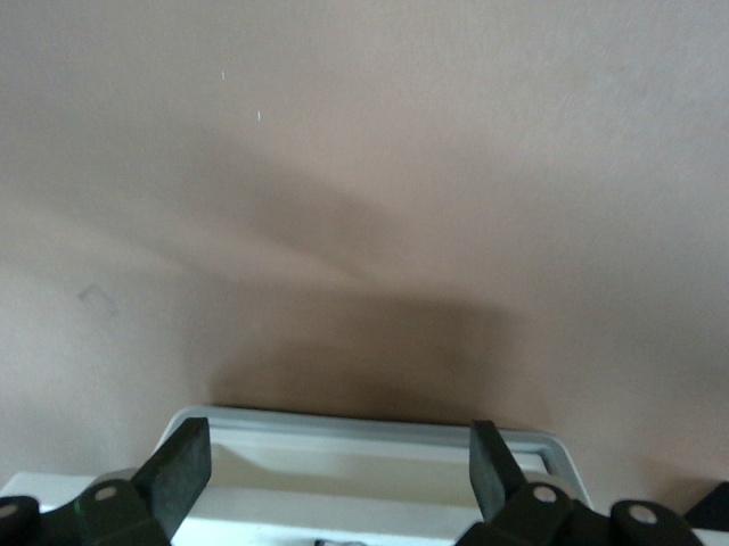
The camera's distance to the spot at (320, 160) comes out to 9.5 inches.
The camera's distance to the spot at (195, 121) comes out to 9.3 inches.
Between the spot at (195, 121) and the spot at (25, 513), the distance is 7.7 inches.
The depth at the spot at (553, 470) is 12.0 inches.
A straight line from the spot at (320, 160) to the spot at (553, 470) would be 10.2 inches long.
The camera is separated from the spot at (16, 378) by 13.4 inches.
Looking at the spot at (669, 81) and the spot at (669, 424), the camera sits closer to the spot at (669, 81).
